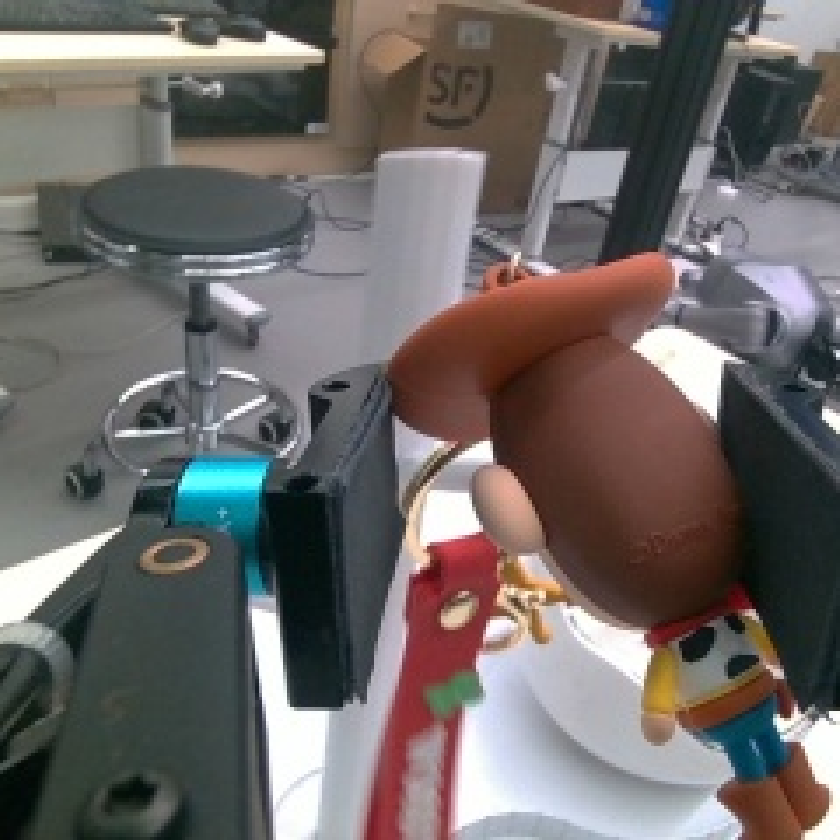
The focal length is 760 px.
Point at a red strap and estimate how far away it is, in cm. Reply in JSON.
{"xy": [456, 582], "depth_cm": 16.8}
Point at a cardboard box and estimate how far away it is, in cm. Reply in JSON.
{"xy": [456, 89], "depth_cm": 237.2}
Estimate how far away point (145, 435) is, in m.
1.363
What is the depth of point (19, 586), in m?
0.362
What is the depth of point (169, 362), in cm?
162.1
